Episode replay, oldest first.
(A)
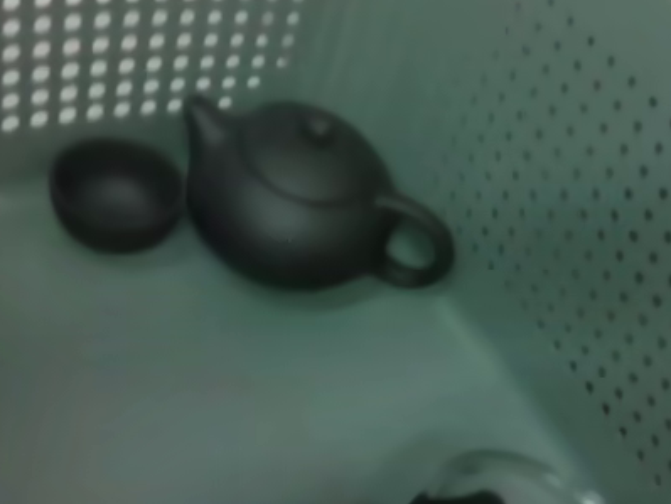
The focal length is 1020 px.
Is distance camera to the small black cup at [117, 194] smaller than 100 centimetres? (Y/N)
Y
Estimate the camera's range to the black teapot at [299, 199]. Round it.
37 centimetres
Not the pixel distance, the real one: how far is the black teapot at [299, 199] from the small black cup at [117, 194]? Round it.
7 centimetres
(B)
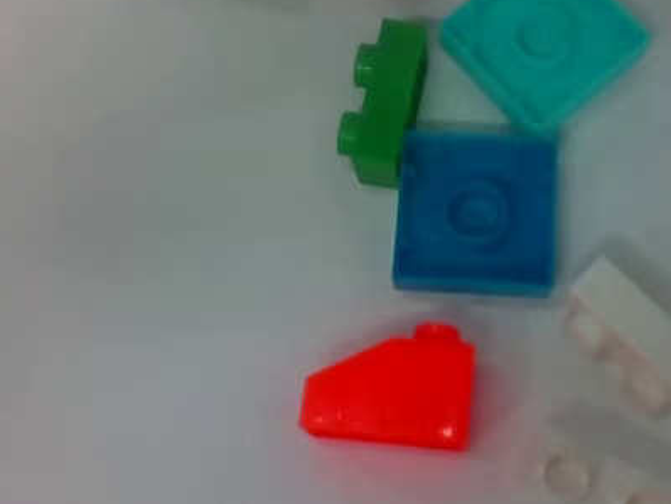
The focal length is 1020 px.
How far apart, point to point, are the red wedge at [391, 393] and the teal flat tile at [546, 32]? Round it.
9 centimetres
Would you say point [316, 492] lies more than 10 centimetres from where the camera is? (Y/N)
Y
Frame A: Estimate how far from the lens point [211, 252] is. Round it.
40 centimetres
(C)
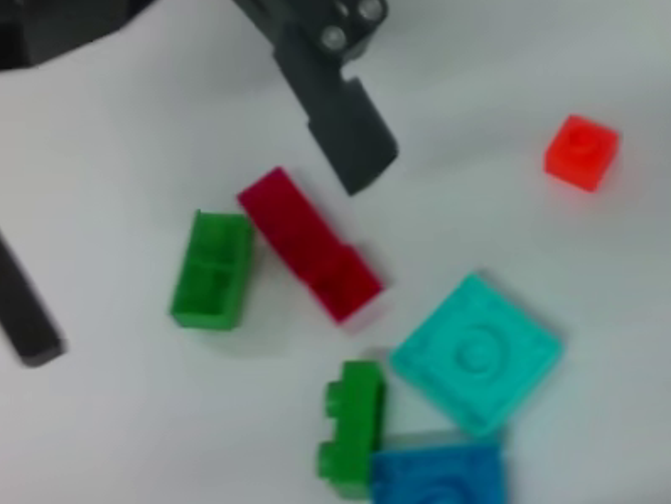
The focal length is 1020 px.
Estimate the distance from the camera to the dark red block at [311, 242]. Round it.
29 centimetres
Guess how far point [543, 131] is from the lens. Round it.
30 centimetres
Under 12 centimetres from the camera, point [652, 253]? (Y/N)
N
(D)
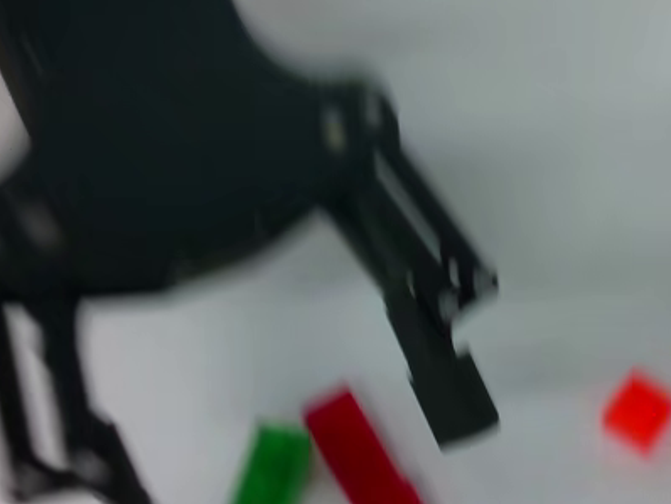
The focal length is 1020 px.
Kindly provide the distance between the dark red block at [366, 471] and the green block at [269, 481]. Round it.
3 centimetres
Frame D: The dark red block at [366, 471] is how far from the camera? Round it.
29 centimetres
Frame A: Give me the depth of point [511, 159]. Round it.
36 centimetres
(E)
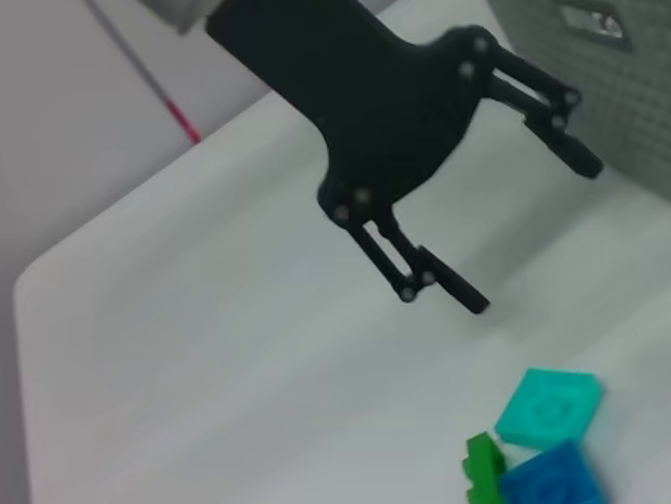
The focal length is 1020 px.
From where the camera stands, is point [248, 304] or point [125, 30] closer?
point [248, 304]
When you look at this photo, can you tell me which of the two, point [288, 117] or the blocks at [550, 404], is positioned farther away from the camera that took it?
point [288, 117]
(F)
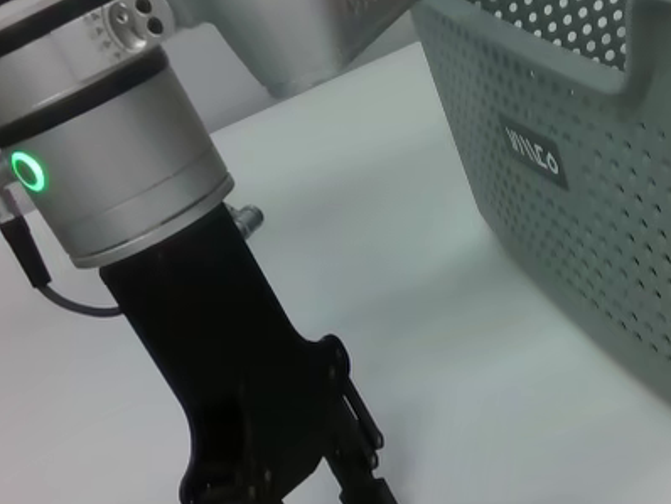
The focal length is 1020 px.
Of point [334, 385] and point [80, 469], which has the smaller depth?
point [334, 385]
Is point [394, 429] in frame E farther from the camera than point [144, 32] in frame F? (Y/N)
Y
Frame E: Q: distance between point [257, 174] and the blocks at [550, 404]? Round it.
38 centimetres
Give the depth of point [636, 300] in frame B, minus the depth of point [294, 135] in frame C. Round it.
-11 centimetres
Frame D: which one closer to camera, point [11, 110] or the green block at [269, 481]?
the green block at [269, 481]
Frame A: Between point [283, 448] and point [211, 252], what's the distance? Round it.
9 centimetres
